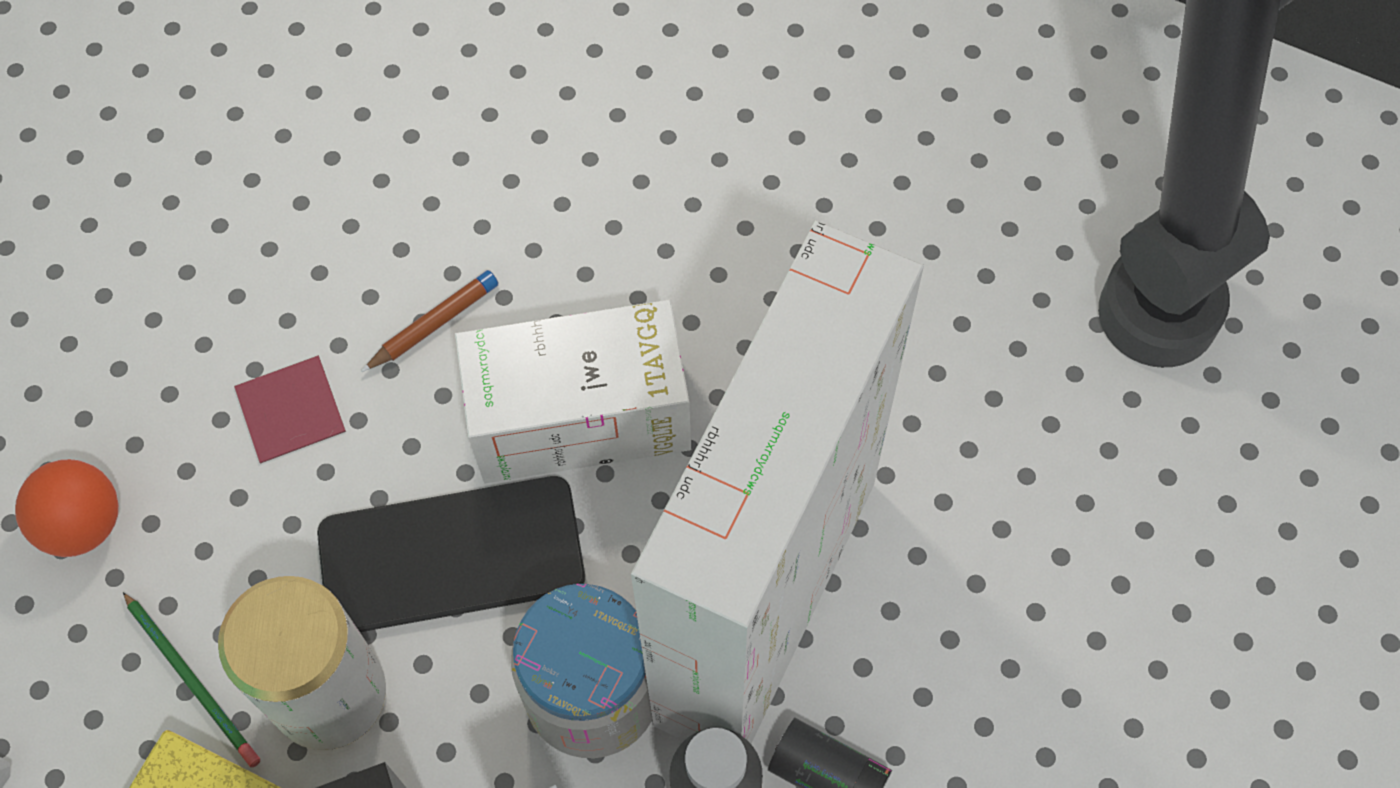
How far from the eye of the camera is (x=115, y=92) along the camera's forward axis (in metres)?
1.171

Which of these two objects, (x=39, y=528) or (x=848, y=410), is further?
(x=39, y=528)

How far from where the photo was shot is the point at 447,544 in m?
1.033

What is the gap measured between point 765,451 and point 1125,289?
393mm

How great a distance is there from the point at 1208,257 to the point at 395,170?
0.513m

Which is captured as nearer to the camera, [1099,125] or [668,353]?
[668,353]

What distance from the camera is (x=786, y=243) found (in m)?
1.121

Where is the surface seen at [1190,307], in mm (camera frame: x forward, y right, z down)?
(995, 277, -49)

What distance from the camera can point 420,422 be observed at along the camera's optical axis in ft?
3.522

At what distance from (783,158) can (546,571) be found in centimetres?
31.8

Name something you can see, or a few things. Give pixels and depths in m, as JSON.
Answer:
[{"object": "ball", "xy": [66, 508], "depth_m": 0.996}, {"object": "jar", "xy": [582, 671], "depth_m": 0.912}]

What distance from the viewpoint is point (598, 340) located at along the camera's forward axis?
101.2 cm

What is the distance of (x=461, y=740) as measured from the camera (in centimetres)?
99.5

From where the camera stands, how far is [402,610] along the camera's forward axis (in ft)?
3.338

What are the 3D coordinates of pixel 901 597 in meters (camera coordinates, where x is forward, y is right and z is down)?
(1.026, 0.117, 0.119)

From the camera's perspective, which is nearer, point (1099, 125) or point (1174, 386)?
point (1174, 386)

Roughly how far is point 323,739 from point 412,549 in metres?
0.124

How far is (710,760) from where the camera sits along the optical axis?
0.863 meters
